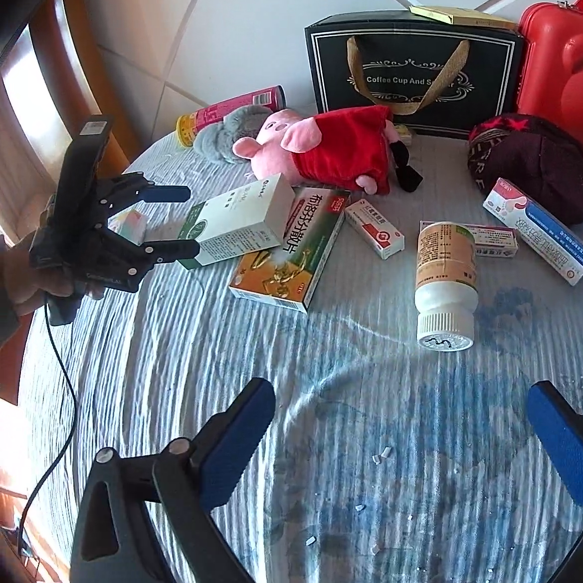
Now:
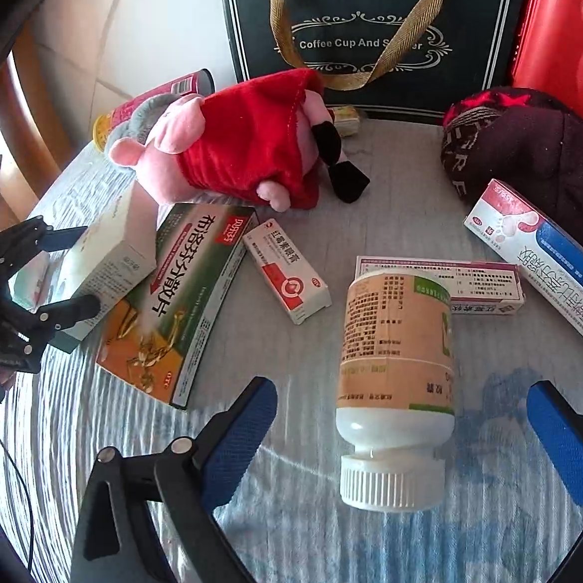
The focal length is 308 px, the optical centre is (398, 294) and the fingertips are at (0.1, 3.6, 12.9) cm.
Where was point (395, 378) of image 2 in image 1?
[449, 269]
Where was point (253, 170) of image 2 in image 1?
[356, 168]
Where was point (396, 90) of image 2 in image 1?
[435, 114]
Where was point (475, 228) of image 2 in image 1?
[489, 208]
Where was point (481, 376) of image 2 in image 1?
[493, 290]
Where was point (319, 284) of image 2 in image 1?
[399, 235]
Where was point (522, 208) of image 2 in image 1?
[517, 194]
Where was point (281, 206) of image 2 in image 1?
[372, 191]
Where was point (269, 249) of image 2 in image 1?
[364, 216]
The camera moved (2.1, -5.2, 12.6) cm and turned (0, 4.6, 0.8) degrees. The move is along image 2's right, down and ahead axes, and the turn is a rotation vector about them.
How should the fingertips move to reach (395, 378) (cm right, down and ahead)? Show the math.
In image 1: (449, 269)
Lens distortion: small
With the camera's turn undone = (449, 269) rotated by (0, -4.6, -0.8) degrees = (424, 269)
Parallax in y = 269 - 378 = -109 px
Pixels from centre = 269 - 294 = -25 px
Depth = (focal length · move down - pixels from centre · move ahead) / parallax = (308 · (-5.2) - (-25) · 12.6) / (-109) = (-1601.6 - (-315)) / (-109) = -1286.6 / (-109) = 11.8 cm
Right of the camera = (x - centre x) · depth / focal length = (395 - 398) · 11.8 / 308 = -0.1 cm
Down from the camera = (y - centre y) · depth / focal length = (378 - 294) · 11.8 / 308 = 3.2 cm
Offset = (right, down, depth) - fingertips = (-0.1, 3.2, 11.8) - (0.1, 3.6, 12.9) = (-0.2, -0.4, -1.1) cm
If I closed now, would that point be between the fingertips? yes
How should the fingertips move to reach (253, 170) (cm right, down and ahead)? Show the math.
In image 1: (356, 168)
Lens distortion: too large to triangulate
Estimated depth ≈ 16.3 cm
Right of the camera ≈ -8.9 cm
Down from the camera ≈ -7.6 cm
Offset = (right, down, depth) - fingertips = (-8.9, -7.6, 16.3) - (0.1, 3.6, 12.9) = (-9.0, -11.2, 3.4) cm
If I closed now, would that point be between the fingertips? no
